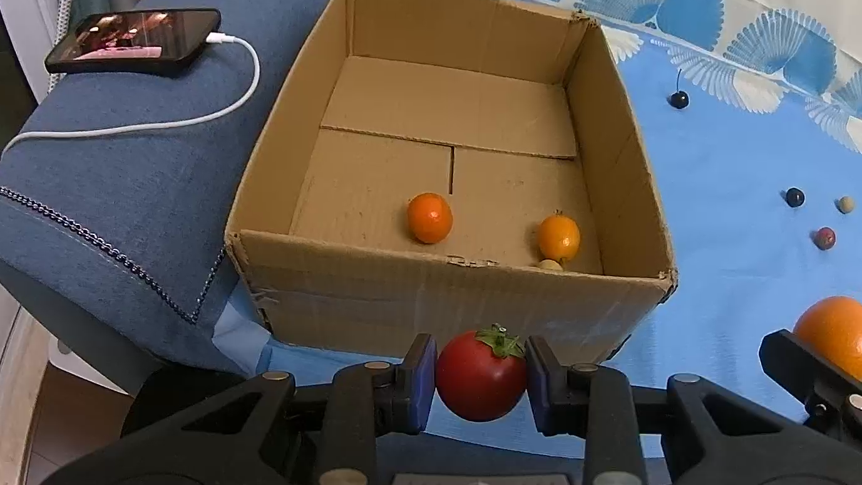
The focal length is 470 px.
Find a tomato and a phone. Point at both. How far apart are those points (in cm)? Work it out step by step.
Tomato: pixel (480, 370), depth ≈ 13.2 cm
Phone: pixel (156, 42), depth ≈ 26.8 cm
Offset across the image ≈ 30.9 cm
Depth offset = 26.8 − 13.2 = 13.6 cm
Total distance = √(offset across the image² + depth offset²) = √(30.9² + 13.6²) = 33.8 cm
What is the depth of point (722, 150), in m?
0.58
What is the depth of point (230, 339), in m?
0.32
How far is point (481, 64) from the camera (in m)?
0.52
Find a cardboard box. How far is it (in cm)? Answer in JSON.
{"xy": [490, 104], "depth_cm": 50.0}
